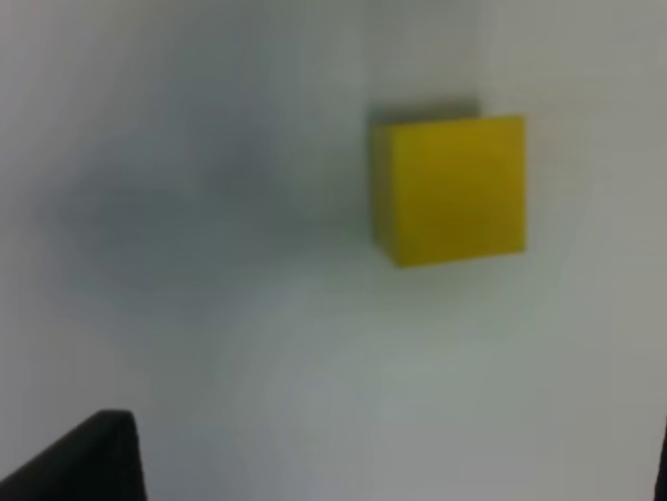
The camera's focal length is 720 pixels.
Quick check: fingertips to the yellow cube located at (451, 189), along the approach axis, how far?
about 3.3 inches
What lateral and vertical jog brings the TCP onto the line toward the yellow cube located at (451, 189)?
0.5 inches to the right, 0.7 inches up
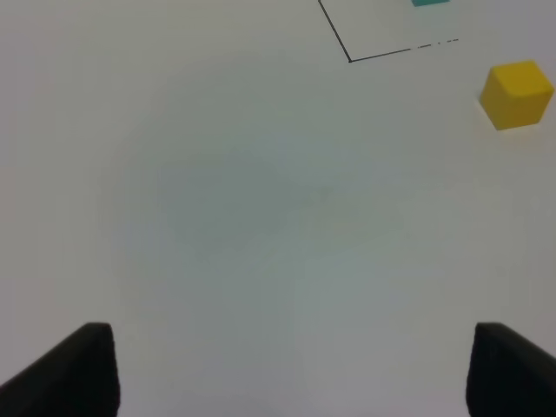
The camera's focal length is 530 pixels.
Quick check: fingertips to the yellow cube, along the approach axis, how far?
about 13.3 inches
